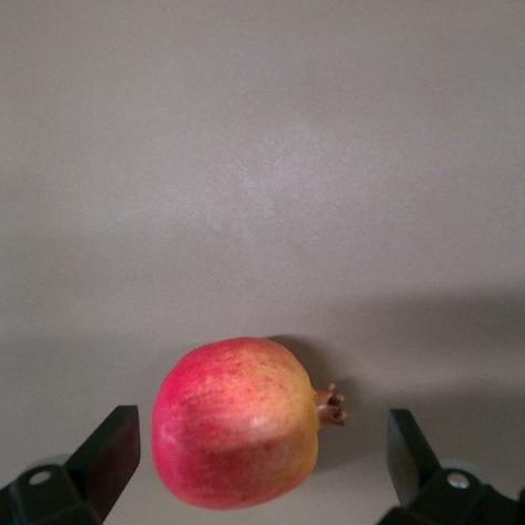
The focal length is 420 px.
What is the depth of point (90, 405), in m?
0.26
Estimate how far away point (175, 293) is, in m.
0.25
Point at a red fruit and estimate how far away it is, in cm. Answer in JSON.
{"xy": [240, 412], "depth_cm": 17.1}
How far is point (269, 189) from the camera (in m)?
0.23
